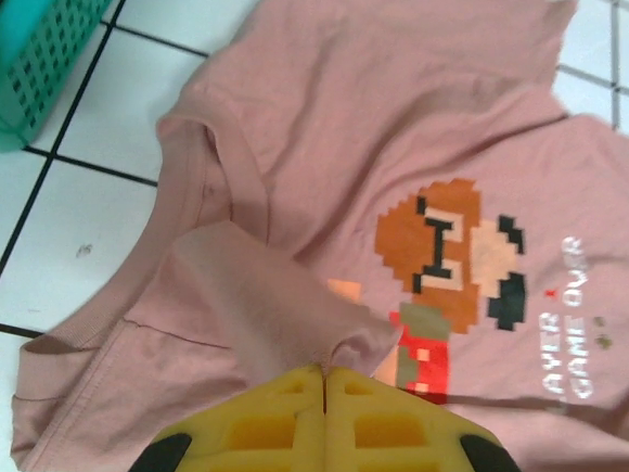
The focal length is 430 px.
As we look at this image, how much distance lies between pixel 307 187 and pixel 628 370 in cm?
25.7

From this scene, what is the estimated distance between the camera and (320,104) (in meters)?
0.301

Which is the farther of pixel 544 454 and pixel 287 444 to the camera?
pixel 544 454

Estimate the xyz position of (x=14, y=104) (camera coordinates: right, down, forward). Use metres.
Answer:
(-0.146, -0.064, 0.206)

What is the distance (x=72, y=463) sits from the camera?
8.40 inches

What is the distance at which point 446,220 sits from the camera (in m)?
0.296

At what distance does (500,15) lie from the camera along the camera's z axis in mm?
362

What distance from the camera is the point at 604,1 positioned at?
1.305 ft

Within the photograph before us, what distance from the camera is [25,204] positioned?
0.798 ft

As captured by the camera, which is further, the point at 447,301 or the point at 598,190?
the point at 598,190

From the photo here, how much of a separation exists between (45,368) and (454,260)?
250 mm

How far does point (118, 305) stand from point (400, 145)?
0.672ft

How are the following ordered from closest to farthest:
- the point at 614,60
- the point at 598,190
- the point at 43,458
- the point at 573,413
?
the point at 43,458
the point at 573,413
the point at 598,190
the point at 614,60

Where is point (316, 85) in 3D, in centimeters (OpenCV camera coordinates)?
(0.1, -10.8, 30.5)

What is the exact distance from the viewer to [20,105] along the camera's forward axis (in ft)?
0.699

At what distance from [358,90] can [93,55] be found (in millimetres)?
179

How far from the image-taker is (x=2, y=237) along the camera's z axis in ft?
0.776

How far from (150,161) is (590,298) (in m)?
0.316

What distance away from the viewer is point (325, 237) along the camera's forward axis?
0.273 metres

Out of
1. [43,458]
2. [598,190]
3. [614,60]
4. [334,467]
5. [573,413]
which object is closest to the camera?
[334,467]

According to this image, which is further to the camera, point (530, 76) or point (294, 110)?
point (530, 76)

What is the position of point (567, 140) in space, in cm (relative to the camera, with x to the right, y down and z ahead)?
(18.5, -7.0, 31.1)

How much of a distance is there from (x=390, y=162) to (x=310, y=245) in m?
0.083
